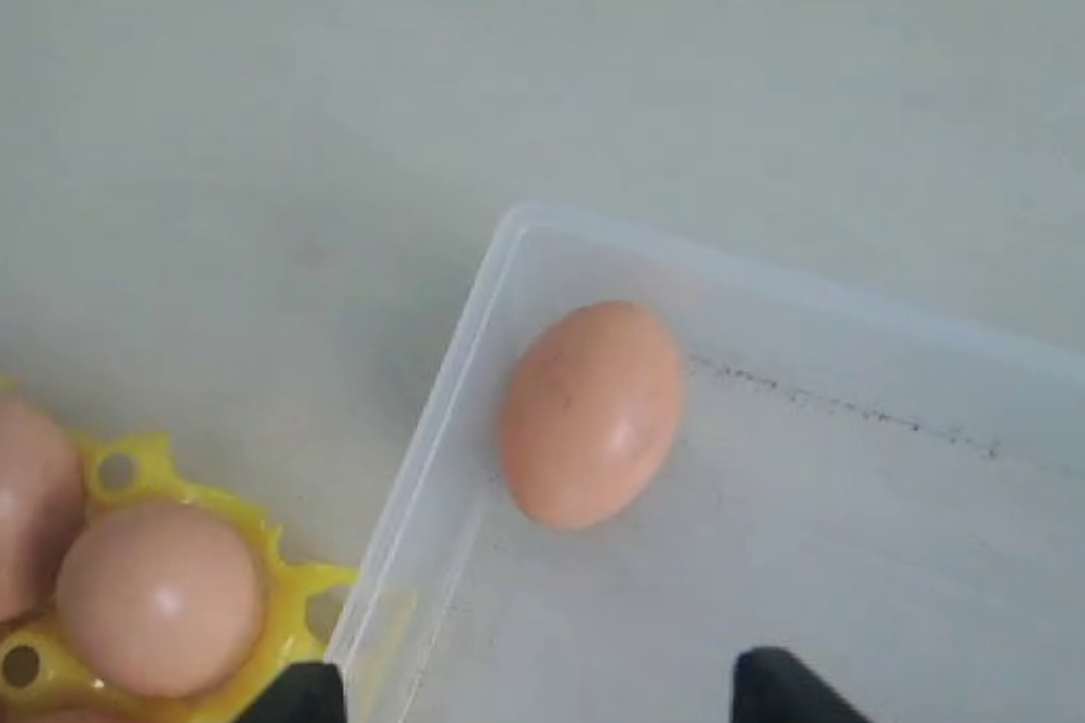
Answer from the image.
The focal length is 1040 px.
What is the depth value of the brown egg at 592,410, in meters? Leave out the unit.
0.238

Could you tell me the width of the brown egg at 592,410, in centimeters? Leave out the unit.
4.1

